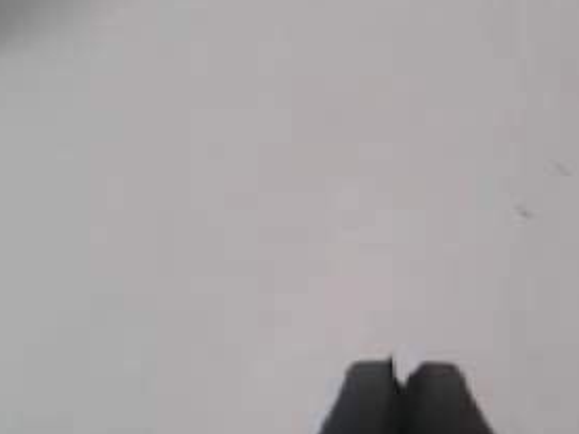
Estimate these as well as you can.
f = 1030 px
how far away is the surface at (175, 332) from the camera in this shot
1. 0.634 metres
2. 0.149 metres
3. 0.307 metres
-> 3.
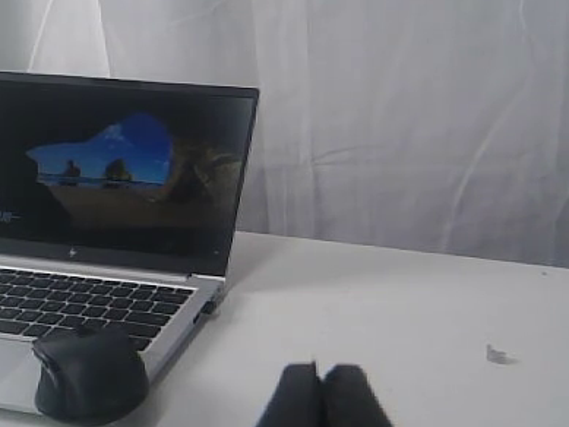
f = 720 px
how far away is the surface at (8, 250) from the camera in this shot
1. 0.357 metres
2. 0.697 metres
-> 2.
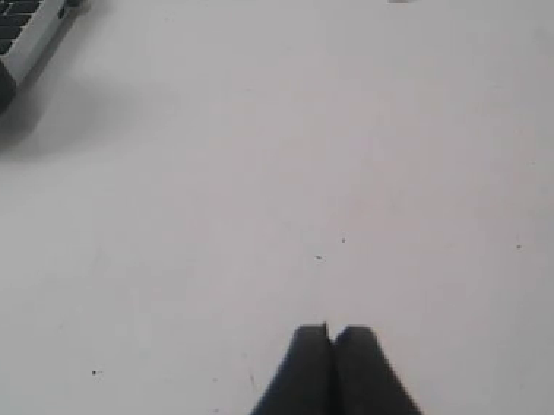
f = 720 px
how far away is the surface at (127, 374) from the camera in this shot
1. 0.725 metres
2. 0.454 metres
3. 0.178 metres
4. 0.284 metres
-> 4.
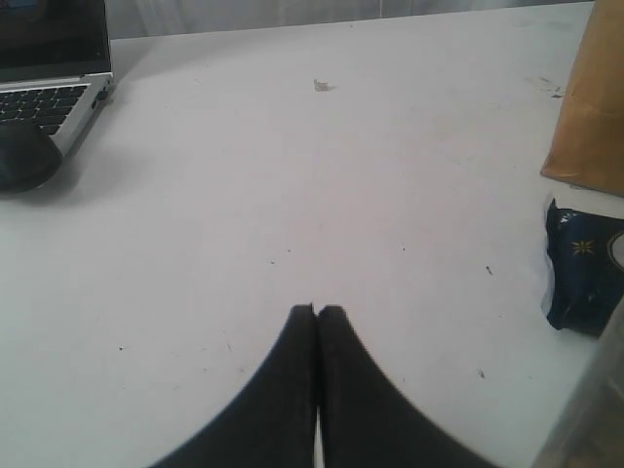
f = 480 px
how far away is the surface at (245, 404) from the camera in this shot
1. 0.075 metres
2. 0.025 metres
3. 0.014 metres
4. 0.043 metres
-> 1.
